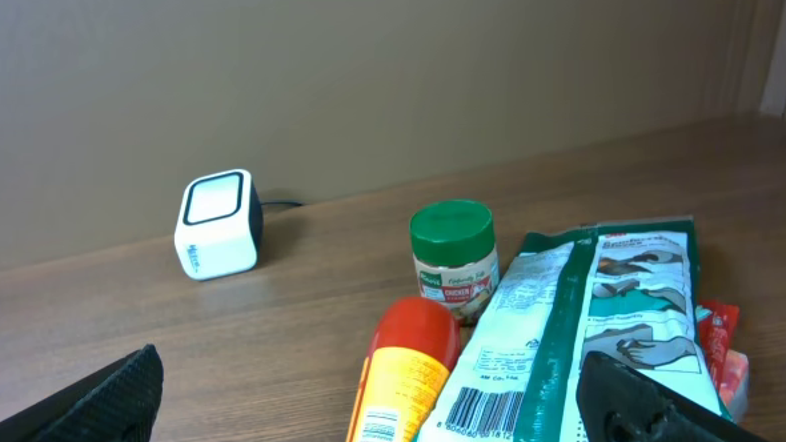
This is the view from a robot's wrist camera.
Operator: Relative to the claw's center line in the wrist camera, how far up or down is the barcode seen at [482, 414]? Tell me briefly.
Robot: Should be 0.116 m down.
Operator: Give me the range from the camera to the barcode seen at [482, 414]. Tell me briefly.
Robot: The camera is 0.222 m from the barcode seen at [482, 414].
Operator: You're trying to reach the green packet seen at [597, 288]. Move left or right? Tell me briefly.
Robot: Confirmed: right.
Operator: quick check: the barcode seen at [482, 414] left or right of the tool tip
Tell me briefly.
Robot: From what I can see, right.
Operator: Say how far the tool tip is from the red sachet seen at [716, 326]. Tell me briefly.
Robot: Around 0.264 m, I'd say.
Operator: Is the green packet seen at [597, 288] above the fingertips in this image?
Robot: Yes.
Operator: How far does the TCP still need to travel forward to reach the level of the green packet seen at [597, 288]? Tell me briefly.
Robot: 0.163 m more.
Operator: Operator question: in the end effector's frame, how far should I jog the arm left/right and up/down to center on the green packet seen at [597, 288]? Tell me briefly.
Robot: It's 0.146 m right and 0.089 m down.
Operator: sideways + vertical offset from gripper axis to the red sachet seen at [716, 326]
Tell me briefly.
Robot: Shift 0.206 m right and 0.097 m down.
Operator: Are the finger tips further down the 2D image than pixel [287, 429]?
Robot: No.
